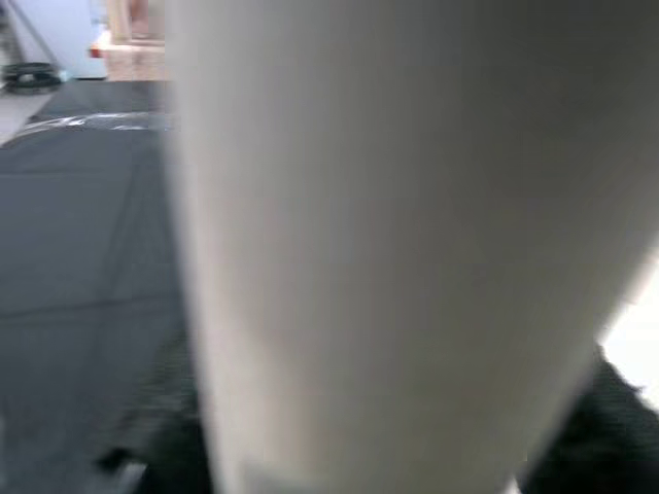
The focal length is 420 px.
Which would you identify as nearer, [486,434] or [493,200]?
[493,200]

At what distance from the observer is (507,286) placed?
48 millimetres

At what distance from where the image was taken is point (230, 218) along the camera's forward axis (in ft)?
0.169

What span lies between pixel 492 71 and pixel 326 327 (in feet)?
0.112

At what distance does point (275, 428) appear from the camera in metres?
0.067

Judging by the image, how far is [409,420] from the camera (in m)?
0.061

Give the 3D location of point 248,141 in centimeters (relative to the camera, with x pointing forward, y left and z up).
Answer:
(4.5, 0.9, 1.1)

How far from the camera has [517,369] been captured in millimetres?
56

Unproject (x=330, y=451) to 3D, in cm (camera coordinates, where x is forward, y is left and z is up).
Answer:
(6.7, 0.0, -3.3)

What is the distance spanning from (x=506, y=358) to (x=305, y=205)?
0.108 feet

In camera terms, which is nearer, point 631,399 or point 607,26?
point 607,26

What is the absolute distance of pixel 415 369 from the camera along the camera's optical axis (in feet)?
0.180

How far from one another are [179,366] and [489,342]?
0.163 ft

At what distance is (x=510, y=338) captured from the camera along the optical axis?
52 mm

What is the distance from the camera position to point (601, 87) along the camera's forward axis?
38mm

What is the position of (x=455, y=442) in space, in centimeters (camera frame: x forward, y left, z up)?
(6.4, -1.9, -3.0)

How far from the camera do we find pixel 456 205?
0.140 feet

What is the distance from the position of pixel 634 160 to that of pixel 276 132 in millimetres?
36

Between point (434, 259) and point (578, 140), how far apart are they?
0.059 feet
